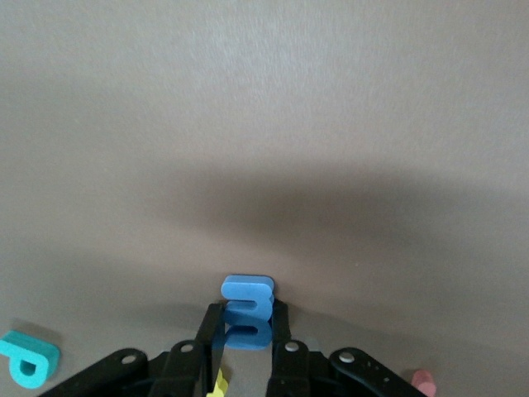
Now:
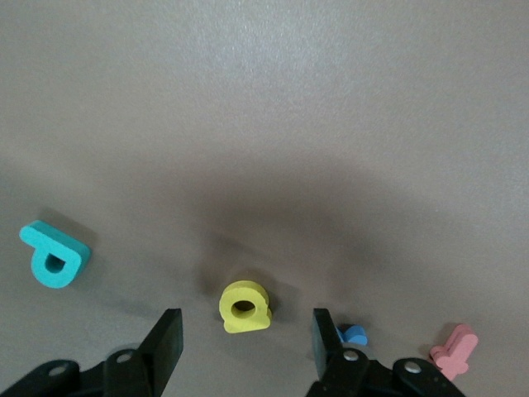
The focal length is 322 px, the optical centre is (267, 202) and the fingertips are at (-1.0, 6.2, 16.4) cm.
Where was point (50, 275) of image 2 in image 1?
[27, 377]
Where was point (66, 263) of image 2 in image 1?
[37, 366]
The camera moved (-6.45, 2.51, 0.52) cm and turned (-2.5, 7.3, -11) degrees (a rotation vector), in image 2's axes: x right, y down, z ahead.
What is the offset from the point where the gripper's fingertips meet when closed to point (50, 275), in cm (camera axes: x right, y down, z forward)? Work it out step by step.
In image 1: (27, 377)
Lens distortion: small
With the camera's turn undone = (27, 377) rotated by (2.5, -7.3, 11) degrees = (-70, 321)
Shift in x = -70 - 50 = -120 px
Pixels from centre = -70 - 267 = -337 px
Depth = (focal length * move right - pixels from centre * move ahead) / shift = (322 * (-6.45) - (-337) * 0.52) / (-120) = (-2076.9 - (-175.24)) / (-120) = -1901.66 / (-120) = 15.8 cm
Right of the camera ~ -10.8 cm
Down from the camera ~ 3.6 cm
Offset = (right, down, depth) - fingertips = (-10.8, 3.6, 15.8) - (-1.0, 6.2, 16.4) = (-9.8, -2.6, -0.6) cm
Would closing now pinch that exact spot? no
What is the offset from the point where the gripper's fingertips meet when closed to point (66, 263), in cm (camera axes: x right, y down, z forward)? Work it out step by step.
In image 1: (37, 366)
Lens distortion: small
With the camera's turn undone = (37, 366) rotated by (2.5, -7.3, 11) degrees = (-56, 311)
Shift in x = -56 - 66 = -122 px
Pixels from centre = -56 - 267 = -323 px
Depth = (focal length * move right - pixels from centre * move ahead) / shift = (322 * (-6.45) - (-323) * 0.52) / (-122) = (-2076.9 - (-167.96)) / (-122) = -1908.94 / (-122) = 15.6 cm
Right of the camera = (x - centre x) * depth / focal length = (66 - 267) * 15.6 / 322 = -9.7 cm
Down from the camera = (y - centre y) * depth / focal length = (263 - 202) * 15.6 / 322 = 3.0 cm
Offset = (right, down, depth) - fingertips = (-9.7, 3.0, 15.6) - (-1.0, 6.2, 16.4) = (-8.7, -3.2, -0.8) cm
Would closing now pinch that exact spot? no
